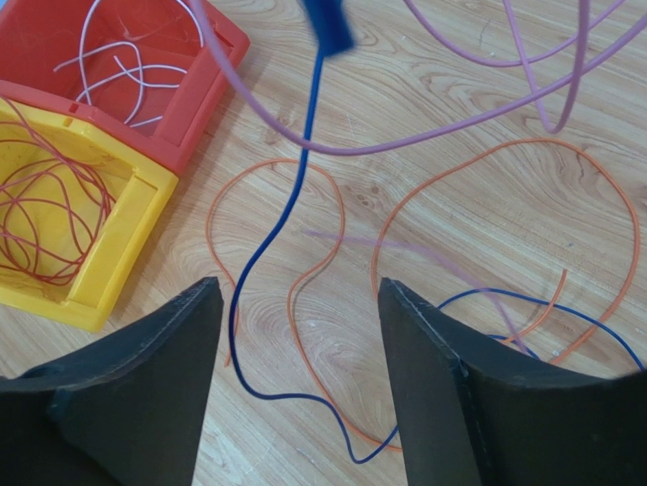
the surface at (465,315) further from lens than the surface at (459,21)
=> no
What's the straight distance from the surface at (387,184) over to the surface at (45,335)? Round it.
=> about 28 cm
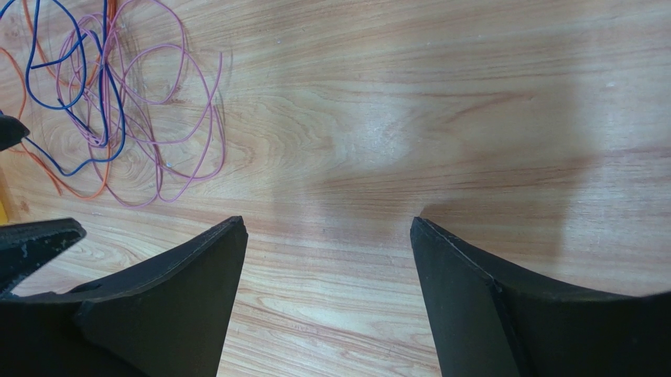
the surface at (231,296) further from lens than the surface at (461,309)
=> yes
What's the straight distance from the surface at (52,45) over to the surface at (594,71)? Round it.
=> about 35 cm
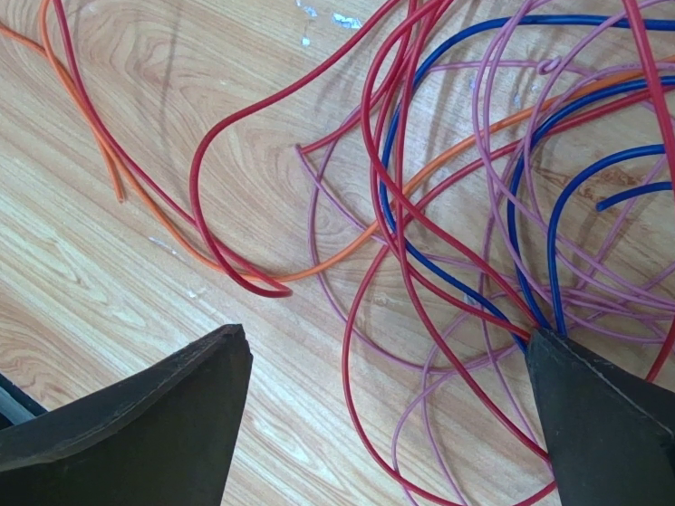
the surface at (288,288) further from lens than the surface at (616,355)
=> yes
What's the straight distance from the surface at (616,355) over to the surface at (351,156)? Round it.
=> about 9 cm
